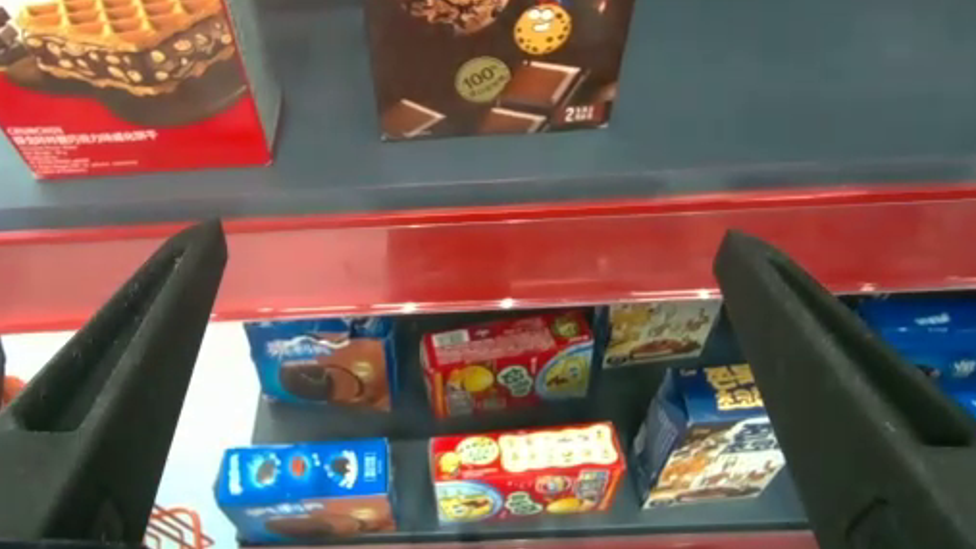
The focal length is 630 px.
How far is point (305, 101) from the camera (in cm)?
26.6
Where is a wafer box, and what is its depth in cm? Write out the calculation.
Pixel: (499, 4)
Endpoints: (368, 34), (626, 34)
Size in the image = 626 - 368 = 258 px
Real size ≈ 8.7 cm
Depth = focal length × real size / size in the image = 630 × 8.7 / 258 = 21.2 cm
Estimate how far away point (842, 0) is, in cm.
29.3
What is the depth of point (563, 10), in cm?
20.5
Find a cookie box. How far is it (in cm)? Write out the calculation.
Pixel: (532, 470)
Endpoints: (434, 482), (624, 464)
Size in the image = √((624 - 434)² + (482 - 464)²) = 191 px
Real size ≈ 14.9 cm
Depth = focal length × real size / size in the image = 630 × 14.9 / 191 = 49.1 cm
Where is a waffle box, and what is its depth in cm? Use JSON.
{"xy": [97, 33], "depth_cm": 19.9}
